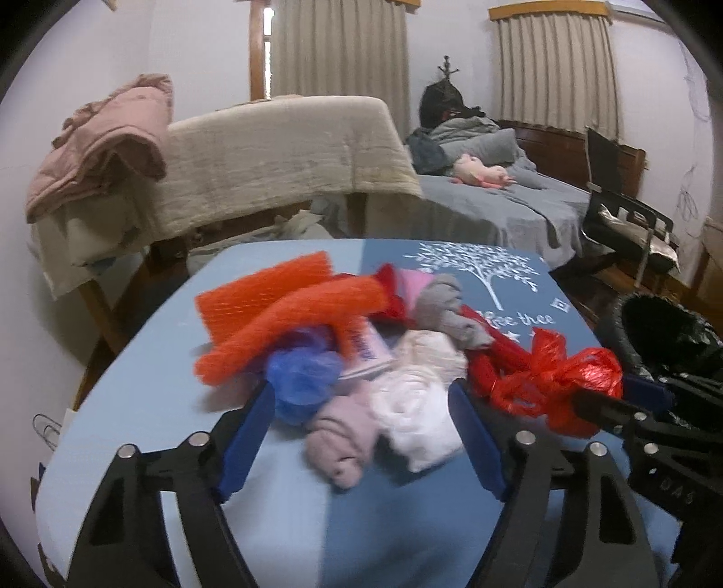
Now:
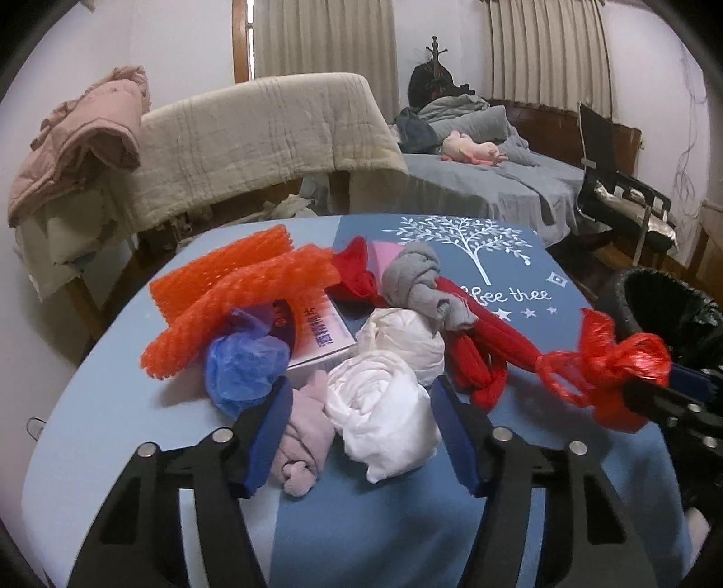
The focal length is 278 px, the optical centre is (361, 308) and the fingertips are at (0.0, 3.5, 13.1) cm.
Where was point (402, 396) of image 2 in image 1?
[438, 402]
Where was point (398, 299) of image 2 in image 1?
[429, 323]
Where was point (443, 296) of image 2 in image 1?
[467, 321]
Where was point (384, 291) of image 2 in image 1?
[415, 315]
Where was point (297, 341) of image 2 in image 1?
[343, 355]
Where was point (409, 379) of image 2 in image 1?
[442, 389]
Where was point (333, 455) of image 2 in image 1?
[376, 452]
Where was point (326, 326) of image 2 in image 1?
[367, 344]
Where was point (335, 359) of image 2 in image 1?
[377, 372]
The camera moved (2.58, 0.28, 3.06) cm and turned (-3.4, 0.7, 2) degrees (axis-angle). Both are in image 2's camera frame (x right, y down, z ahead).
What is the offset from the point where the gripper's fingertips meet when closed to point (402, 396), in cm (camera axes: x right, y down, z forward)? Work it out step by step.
In image 1: (438, 402)
Lens distortion: too large to triangulate
Depth by eye ≈ 12.7 cm
Right of the camera ≈ 2.0 cm
Down from the camera ≈ 4.2 cm
From the fingertips = (right, down, depth) − fingertips = (2.0, 4.2, 12.7) − (0.0, 3.5, 13.1) = (2.0, 0.7, -0.4) cm
Between the fingers? yes
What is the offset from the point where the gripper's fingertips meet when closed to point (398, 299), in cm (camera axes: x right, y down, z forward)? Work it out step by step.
In image 1: (429, 323)
Lens distortion: small
Corrected for the turn = (429, 323) rotated by (3.4, -0.7, -2) degrees = (426, 304)
Parallax in x = 426 − 398 = 28 px
Pixels from centre = 426 − 361 = 65 px
Depth = (focal length × move right − pixels from centre × move ahead) / parallax = (278 × 2.58 − 65 × 3.06) / 28 = (717.24 − 198.9) / 28 = 518.34 / 28 = 18.5 cm
Right of the camera = (x − centre x) × depth / focal length = (398 − 361) × 18.5 / 278 = 2.5 cm
Down from the camera = (y − centre y) × depth / focal length = (299 − 308) × 18.5 / 278 = -0.6 cm
From the fingertips = (right, down, depth) − fingertips = (2.5, -0.6, 18.5) − (0.0, 3.5, 13.1) = (2.5, -4.1, 5.4) cm
Between the fingers? no
